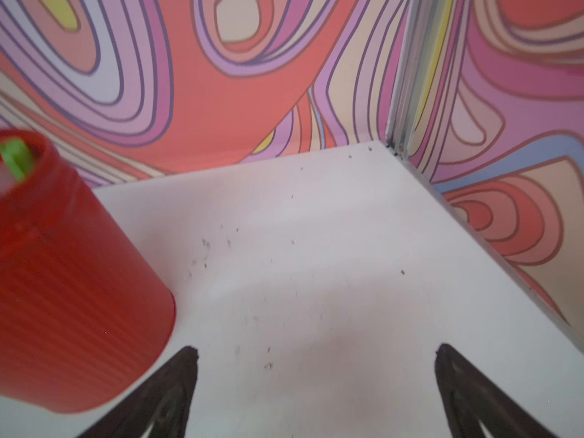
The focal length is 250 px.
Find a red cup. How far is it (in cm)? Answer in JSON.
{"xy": [77, 311], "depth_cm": 13.8}
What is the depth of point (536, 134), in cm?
25.3
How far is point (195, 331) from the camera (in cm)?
22.0
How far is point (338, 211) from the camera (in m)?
0.332
